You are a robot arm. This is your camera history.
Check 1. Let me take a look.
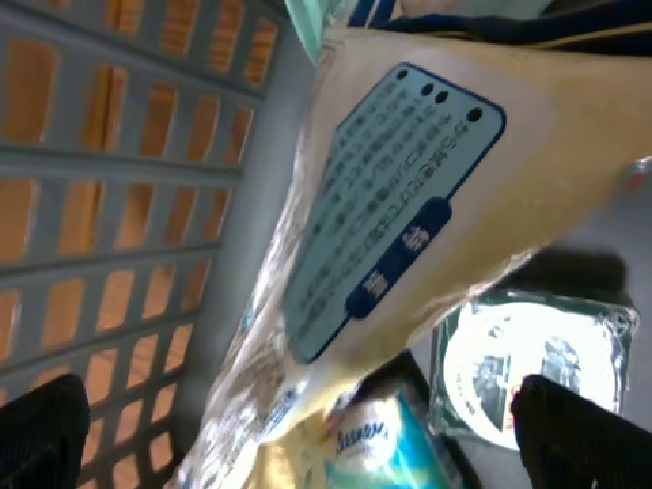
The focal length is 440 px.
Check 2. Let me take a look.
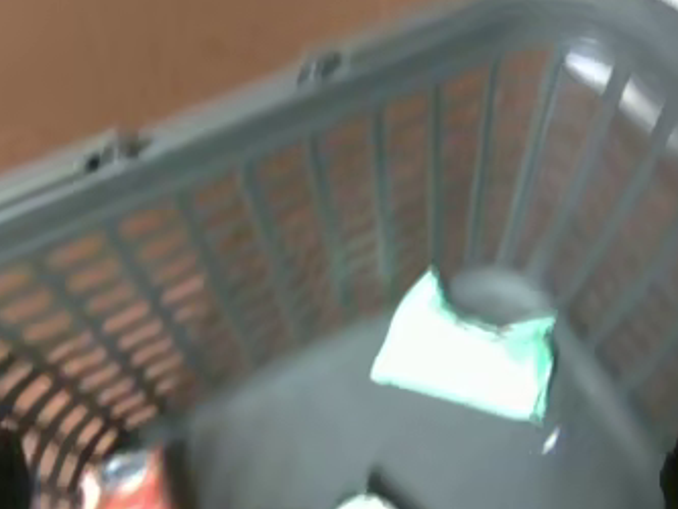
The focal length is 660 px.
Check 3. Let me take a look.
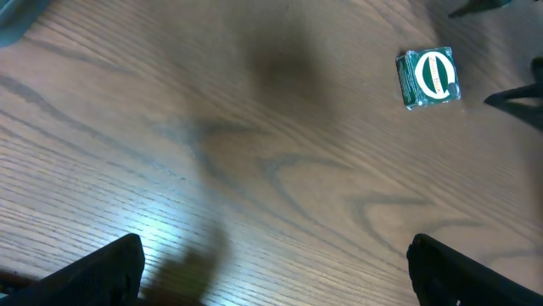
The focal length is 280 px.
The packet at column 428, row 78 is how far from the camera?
0.317 m

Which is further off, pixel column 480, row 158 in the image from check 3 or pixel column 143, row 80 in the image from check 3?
Pixel column 480, row 158 in the image from check 3

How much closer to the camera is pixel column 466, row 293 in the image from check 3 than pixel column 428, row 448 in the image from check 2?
0.395 m

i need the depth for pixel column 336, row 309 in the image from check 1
0.086 m

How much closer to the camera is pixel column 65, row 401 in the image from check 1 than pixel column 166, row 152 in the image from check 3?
0.176 m

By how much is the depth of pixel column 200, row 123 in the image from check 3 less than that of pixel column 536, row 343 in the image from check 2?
0.210 m

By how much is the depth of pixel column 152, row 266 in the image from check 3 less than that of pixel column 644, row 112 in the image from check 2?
0.074 m

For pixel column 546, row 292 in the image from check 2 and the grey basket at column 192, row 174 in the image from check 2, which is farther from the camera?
Pixel column 546, row 292 in the image from check 2

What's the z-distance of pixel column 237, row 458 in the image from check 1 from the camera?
0.103 m

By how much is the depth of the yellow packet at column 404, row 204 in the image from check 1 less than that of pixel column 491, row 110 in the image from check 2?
0.281 m

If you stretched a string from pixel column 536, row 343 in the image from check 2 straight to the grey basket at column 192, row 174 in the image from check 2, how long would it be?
0.291 m

